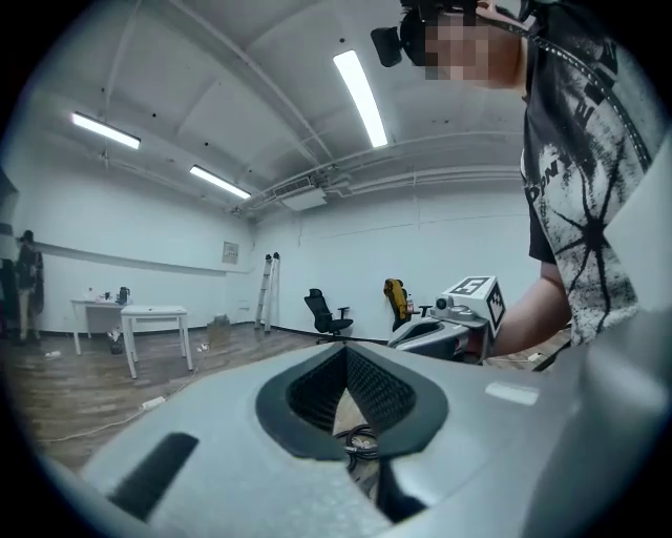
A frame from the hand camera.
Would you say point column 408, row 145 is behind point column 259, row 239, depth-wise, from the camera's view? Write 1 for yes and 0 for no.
0
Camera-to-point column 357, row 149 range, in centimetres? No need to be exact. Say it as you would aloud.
two hundred sixty-four centimetres
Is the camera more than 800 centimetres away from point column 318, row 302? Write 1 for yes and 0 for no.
0
